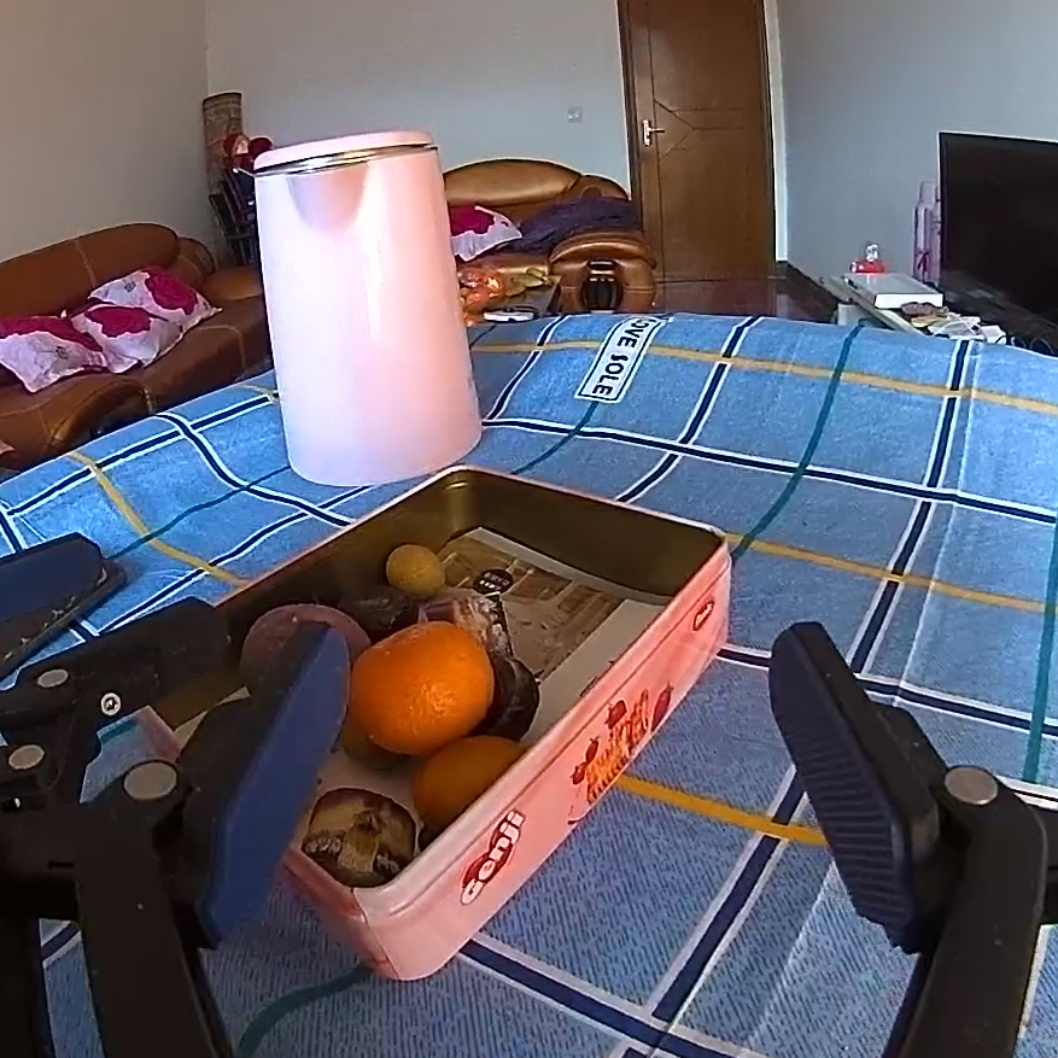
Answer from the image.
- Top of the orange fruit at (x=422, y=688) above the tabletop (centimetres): 6
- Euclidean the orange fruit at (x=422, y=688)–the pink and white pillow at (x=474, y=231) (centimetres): 351
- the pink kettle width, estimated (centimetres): 12
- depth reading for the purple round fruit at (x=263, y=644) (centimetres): 24
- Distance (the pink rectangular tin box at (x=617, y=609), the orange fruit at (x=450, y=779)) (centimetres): 13
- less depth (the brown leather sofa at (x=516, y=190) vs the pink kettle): pink kettle
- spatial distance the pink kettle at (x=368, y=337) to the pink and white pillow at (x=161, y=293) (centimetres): 276
